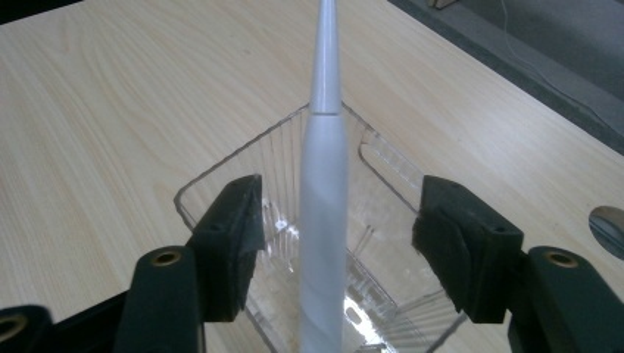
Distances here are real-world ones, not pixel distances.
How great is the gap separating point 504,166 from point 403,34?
7.59 inches

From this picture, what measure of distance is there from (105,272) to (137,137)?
11.7cm

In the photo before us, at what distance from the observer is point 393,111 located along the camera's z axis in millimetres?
311

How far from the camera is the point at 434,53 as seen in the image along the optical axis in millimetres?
360

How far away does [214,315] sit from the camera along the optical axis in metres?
0.072

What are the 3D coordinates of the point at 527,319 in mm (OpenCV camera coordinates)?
(44, 29, 65)

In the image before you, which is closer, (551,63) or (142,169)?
(142,169)

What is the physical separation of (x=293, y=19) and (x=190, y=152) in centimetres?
21.0

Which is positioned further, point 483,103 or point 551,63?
point 551,63

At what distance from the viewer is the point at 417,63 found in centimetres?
34.8

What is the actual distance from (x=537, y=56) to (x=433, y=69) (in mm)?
1236

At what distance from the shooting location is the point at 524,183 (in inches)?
10.89

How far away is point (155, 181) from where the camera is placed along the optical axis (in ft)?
0.846

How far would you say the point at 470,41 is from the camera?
1275 millimetres

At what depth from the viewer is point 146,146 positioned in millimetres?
274

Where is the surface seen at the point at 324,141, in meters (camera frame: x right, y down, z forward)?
(0.006, -0.016, 0.146)

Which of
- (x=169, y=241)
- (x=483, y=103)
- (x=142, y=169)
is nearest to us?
(x=169, y=241)
